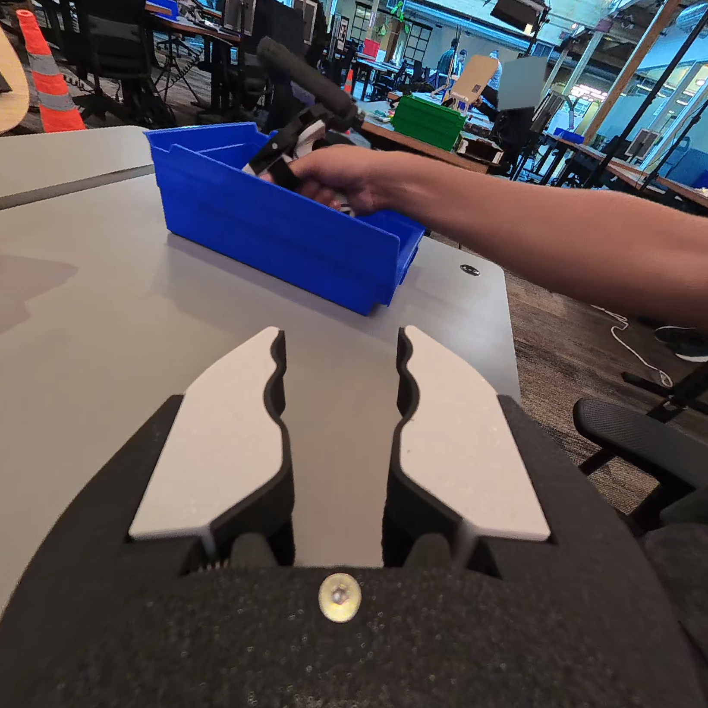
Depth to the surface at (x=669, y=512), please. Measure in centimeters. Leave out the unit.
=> 32
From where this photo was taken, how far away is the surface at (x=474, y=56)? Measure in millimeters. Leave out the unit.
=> 2127
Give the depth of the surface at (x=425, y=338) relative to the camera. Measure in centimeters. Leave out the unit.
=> 12
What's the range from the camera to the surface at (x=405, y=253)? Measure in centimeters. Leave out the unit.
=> 44
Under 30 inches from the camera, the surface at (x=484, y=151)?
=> No.
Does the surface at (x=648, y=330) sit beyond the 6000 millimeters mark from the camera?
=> No.
